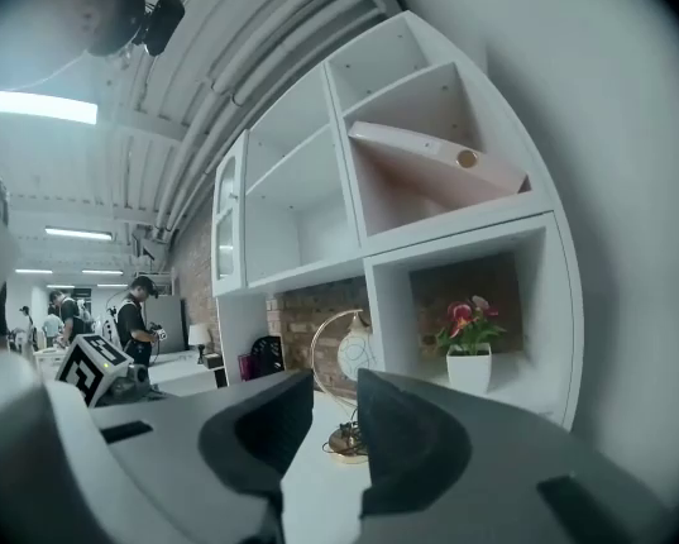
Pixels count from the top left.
**Question:** Tell me how far into the scene the binder seen at [435, 154] sits, measured from the camera.
**Answer:** 9.9 inches

